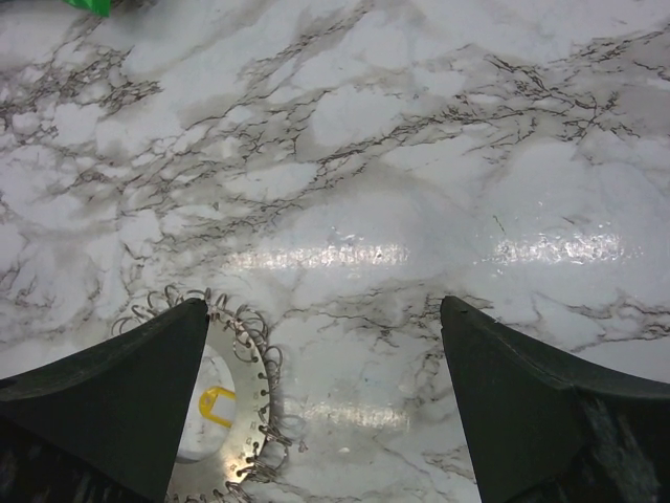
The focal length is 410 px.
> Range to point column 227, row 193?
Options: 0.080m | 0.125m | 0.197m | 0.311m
0.311m
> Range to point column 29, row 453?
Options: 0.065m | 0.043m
0.065m
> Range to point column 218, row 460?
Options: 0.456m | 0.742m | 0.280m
0.280m
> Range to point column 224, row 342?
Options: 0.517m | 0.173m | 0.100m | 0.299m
0.299m
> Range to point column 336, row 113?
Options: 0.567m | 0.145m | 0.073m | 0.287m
0.287m
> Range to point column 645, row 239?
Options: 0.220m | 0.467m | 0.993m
0.220m
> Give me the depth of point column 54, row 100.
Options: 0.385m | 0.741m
0.385m
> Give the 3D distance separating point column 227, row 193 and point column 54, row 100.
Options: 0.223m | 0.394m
0.223m
